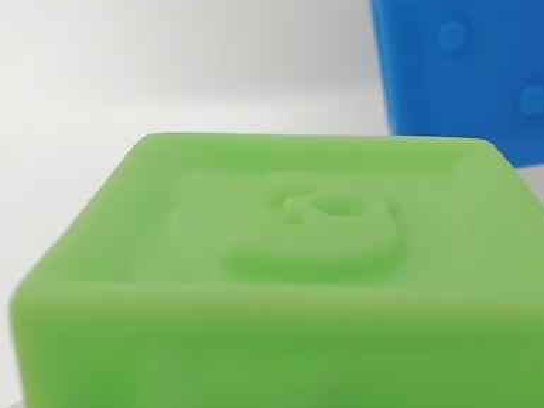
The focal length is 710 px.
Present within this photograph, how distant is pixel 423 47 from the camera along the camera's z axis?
17.9cm

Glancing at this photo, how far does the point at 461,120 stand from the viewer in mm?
184

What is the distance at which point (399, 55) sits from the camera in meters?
0.180

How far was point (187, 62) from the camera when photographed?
9.30 inches

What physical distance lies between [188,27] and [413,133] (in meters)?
0.088

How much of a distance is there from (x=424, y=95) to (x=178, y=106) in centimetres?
9.2

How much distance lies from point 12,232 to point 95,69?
67 mm

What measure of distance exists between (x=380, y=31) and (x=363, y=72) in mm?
51

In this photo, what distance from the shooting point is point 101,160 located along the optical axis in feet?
0.818

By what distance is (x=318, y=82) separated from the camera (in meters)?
0.235

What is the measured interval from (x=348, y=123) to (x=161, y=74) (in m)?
0.064

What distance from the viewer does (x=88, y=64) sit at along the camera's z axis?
0.239 m

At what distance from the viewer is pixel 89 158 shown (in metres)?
0.250

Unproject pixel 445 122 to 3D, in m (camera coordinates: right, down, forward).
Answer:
(0.046, -0.021, 0.184)

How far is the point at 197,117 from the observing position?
0.794ft

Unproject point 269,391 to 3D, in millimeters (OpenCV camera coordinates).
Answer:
(0, 19, 76)

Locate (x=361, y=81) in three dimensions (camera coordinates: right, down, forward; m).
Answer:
(0.029, -0.041, 0.233)

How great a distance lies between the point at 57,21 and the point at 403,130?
121 mm
